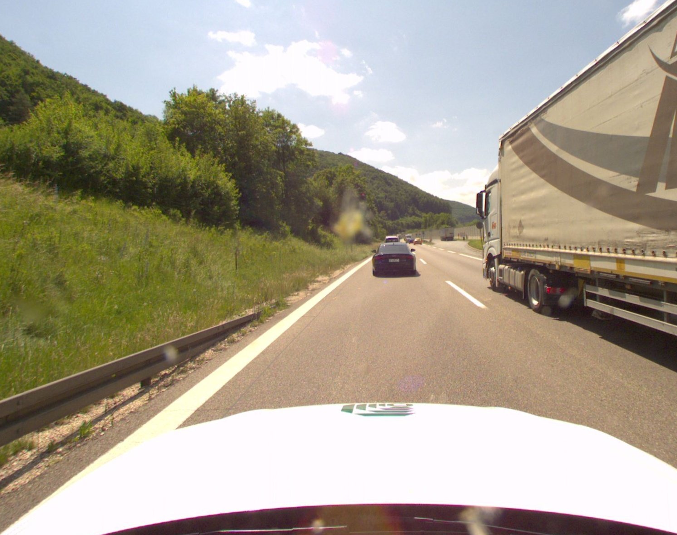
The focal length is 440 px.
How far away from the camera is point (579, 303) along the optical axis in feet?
25.5

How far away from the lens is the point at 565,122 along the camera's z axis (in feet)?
22.6

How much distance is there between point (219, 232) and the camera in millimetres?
26459

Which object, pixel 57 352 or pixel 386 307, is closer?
pixel 57 352

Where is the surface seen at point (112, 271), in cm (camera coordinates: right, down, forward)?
(-567, 7, 1168)

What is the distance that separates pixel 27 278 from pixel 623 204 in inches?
401

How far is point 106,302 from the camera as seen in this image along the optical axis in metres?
9.58

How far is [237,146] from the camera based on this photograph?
35418 millimetres

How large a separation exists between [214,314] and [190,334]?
332cm

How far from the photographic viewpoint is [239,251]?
20.6 metres

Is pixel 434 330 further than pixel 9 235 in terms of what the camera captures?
No

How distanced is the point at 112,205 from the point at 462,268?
18.2m

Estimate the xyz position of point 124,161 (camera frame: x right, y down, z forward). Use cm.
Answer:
(-1169, -585, 2500)

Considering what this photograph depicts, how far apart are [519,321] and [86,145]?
80.4 feet

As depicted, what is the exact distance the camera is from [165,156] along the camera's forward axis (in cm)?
2642

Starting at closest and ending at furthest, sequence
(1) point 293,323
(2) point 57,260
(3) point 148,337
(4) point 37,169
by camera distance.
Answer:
(3) point 148,337 → (1) point 293,323 → (2) point 57,260 → (4) point 37,169

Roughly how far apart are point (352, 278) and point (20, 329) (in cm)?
1205

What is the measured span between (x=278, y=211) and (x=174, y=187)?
12732 mm

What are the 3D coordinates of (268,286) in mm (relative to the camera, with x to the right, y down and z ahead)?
(-2250, 590, 14948)

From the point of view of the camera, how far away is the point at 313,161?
51183mm

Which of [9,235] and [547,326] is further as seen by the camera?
[9,235]

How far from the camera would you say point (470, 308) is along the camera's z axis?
9490mm

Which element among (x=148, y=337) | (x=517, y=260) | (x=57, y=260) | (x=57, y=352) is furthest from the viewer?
(x=57, y=260)
